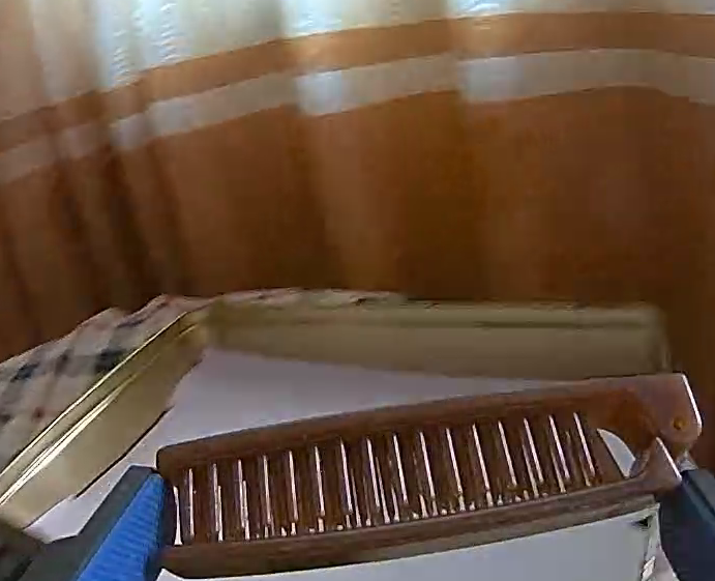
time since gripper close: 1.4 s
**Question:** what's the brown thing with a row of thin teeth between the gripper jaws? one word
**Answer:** Comb

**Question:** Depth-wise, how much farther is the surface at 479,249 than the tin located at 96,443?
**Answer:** roughly 19.9 cm

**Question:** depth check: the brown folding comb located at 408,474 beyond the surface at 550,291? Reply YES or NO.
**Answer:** NO

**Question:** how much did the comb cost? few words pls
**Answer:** Can't tell from the photo.

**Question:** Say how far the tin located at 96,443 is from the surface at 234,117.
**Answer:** roughly 34.5 cm

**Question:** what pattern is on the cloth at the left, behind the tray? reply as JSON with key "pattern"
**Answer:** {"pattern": "plaid"}

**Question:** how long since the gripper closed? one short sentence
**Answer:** The gripper closed 1.4 s ago.

